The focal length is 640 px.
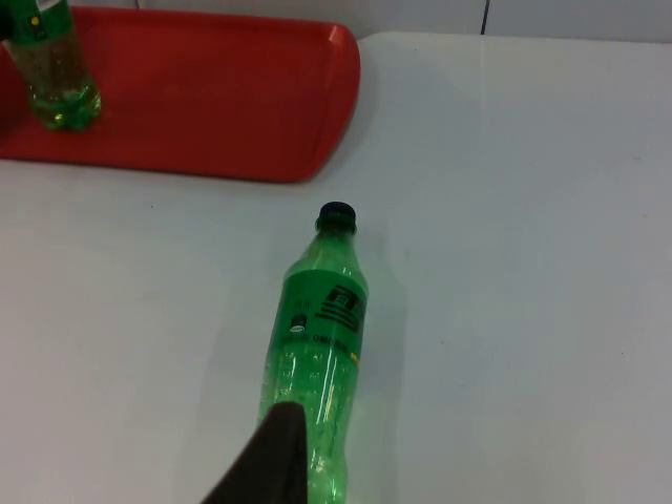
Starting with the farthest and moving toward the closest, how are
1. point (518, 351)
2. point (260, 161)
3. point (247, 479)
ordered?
point (260, 161) > point (518, 351) > point (247, 479)

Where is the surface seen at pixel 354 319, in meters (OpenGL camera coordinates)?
(0.013, -0.032, -0.415)

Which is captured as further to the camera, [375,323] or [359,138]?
[359,138]

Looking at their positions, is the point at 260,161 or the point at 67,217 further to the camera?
the point at 260,161

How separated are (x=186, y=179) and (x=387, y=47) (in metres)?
0.29

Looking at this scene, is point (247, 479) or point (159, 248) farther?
point (159, 248)

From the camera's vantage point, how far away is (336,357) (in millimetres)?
389

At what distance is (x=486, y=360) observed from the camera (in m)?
0.45

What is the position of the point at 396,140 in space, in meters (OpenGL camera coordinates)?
(0.058, 0.124, -0.608)

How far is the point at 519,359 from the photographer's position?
450 mm

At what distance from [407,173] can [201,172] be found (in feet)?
0.61

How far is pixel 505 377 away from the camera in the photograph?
1.448ft

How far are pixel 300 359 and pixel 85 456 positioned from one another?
0.502ft

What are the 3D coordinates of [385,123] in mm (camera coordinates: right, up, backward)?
(50, 143, -625)

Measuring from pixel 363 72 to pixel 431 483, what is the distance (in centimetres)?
44.6

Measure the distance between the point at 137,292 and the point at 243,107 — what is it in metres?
0.24

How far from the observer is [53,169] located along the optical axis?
0.58m

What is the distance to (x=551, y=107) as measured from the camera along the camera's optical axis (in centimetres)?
63.7

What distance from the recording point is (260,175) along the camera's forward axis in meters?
0.57

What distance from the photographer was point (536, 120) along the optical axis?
62.5 centimetres

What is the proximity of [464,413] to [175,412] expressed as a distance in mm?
191

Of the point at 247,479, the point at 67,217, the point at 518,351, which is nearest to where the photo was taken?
the point at 247,479

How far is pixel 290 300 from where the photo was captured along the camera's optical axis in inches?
16.54
